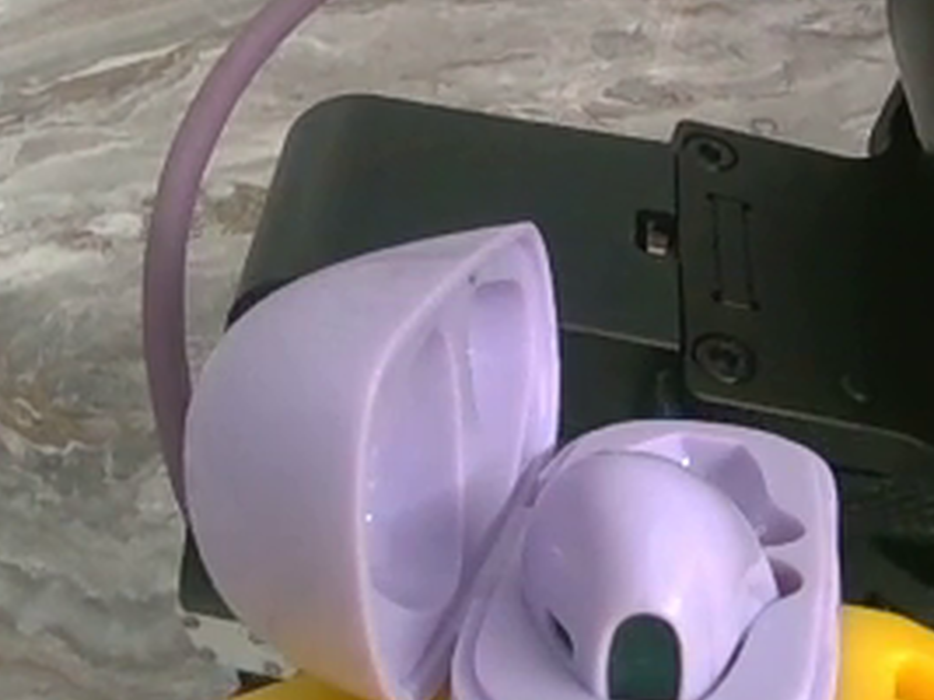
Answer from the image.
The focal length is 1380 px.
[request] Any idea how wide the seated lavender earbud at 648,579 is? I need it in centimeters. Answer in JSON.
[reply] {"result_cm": 1.3}
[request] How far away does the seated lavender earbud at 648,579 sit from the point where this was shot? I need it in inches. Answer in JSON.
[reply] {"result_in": 2.7}
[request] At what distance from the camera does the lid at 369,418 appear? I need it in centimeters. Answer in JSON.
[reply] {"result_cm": 6.7}
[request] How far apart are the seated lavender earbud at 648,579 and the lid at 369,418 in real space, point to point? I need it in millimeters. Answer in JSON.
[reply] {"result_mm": 16}
